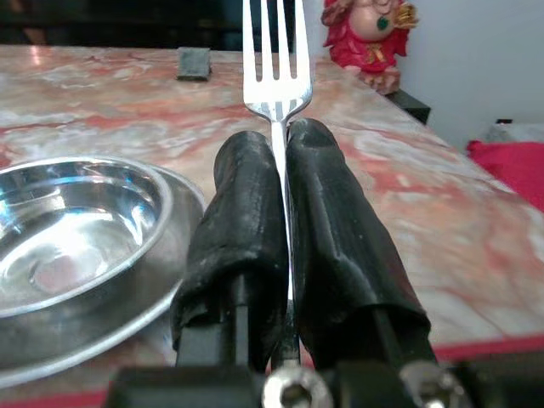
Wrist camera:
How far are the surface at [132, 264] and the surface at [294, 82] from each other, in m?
0.121 meters
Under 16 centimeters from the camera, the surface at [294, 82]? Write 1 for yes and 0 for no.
1
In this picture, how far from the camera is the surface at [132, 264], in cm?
17.2 centimeters
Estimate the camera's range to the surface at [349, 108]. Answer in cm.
53.5 centimeters
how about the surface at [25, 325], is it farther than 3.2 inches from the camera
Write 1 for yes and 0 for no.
1
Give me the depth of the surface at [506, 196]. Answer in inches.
13.4 inches
